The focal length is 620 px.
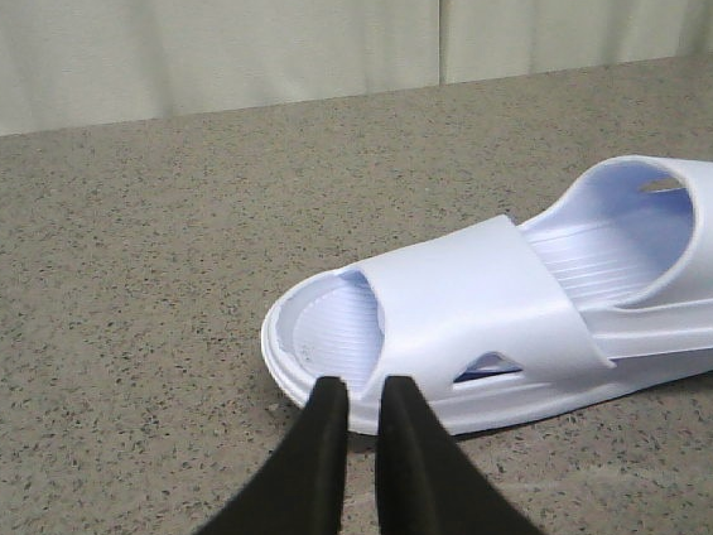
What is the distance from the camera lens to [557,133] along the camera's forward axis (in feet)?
1.648

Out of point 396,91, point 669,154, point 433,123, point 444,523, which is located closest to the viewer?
point 444,523

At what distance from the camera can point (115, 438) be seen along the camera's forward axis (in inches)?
10.80

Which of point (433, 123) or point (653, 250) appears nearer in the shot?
point (653, 250)

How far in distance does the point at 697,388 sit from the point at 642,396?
1.08 inches

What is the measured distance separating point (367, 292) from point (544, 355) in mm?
87

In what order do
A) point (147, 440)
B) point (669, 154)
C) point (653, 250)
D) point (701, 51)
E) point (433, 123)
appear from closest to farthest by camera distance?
point (147, 440)
point (653, 250)
point (669, 154)
point (433, 123)
point (701, 51)

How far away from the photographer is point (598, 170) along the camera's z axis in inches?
11.84

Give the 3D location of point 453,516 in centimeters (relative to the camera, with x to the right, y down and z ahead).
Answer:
(1.1, 2.8, 7.2)

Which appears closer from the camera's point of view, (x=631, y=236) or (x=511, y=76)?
(x=631, y=236)

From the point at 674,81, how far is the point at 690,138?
12.3 centimetres

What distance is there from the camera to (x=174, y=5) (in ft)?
1.630

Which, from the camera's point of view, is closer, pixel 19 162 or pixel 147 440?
pixel 147 440

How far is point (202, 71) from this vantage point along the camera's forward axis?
1.750 ft

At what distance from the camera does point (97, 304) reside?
344 mm

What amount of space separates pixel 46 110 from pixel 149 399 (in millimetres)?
332

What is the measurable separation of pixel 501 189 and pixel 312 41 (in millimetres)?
227

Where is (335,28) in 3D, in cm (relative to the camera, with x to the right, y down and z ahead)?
(-1.9, -20.8, 53.6)

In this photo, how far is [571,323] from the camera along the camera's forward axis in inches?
9.81

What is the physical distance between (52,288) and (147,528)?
0.562 feet

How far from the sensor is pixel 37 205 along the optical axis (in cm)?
42.7

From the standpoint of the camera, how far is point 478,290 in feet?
0.866

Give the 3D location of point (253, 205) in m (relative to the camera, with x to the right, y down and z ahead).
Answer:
(-0.070, -0.043, 0.423)
